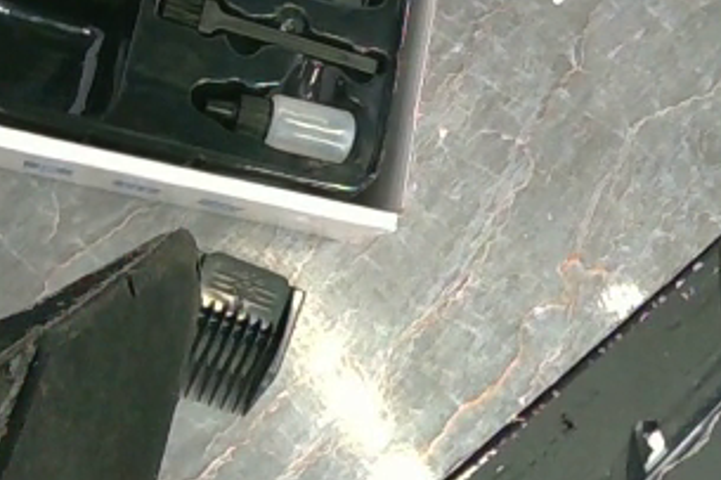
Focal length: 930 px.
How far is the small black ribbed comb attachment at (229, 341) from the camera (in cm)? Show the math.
True span: about 5.4 cm
Endpoints: (209, 405), (255, 266)
Span in pixels = sqrt((255 - 209)^2 + (405 - 266)^2) = 146 px
Distance = focal length * true span / span in pixels = 930 * 5.4 / 146 = 34.4 cm
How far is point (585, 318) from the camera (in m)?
0.44
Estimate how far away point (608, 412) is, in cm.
43.2
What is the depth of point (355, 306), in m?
0.38
